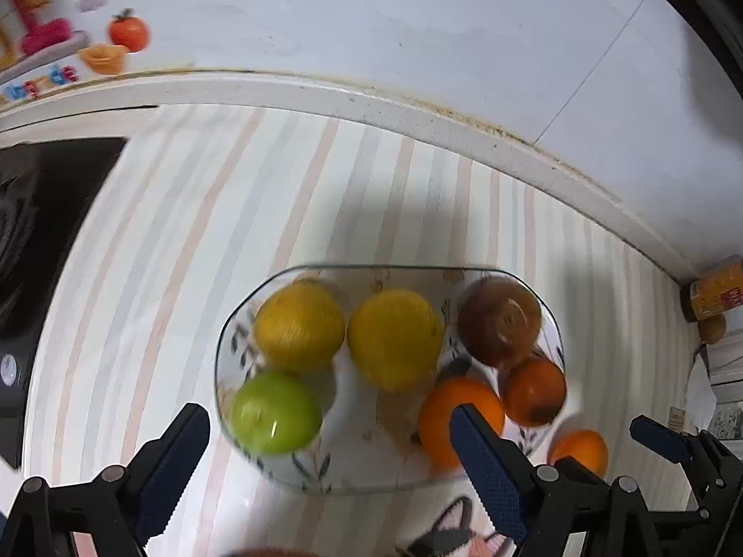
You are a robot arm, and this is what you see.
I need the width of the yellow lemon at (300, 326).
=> about 5.4 cm
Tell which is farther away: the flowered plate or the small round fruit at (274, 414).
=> the flowered plate
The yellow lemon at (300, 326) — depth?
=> about 18.5 cm
